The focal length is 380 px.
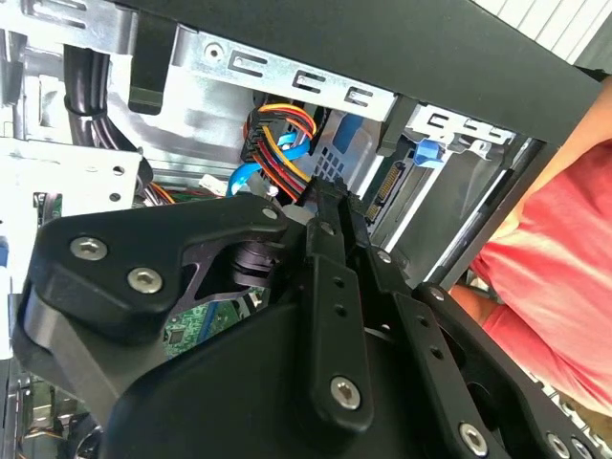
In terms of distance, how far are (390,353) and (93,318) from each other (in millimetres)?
62

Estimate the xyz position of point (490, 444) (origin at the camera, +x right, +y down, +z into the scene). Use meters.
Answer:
(0.032, 0.038, 0.065)

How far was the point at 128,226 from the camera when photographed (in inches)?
3.14

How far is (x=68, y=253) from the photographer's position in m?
0.067

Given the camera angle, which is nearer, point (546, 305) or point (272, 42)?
point (272, 42)

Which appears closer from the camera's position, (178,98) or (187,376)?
(187,376)

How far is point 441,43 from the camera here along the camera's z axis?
0.134 m

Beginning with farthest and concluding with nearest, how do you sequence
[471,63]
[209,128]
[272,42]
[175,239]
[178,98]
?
[209,128], [178,98], [471,63], [272,42], [175,239]

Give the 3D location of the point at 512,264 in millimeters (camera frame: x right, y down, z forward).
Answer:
(389, 68, 705)

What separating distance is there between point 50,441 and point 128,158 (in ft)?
1.151

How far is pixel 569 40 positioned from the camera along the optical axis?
1.423ft

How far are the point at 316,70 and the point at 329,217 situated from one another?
0.048 m

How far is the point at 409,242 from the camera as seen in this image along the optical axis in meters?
0.291

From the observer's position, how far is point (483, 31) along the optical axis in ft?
0.455

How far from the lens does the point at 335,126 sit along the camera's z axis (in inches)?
8.83

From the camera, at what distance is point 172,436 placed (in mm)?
52

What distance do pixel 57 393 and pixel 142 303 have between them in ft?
1.277

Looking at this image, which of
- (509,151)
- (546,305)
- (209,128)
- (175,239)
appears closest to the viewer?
(175,239)

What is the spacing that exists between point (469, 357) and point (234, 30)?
108 mm

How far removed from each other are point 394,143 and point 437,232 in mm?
121

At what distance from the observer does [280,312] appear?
83mm

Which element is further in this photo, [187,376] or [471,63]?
[471,63]

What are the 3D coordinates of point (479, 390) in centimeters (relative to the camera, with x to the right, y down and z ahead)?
(4.5, 4.1, 9.6)
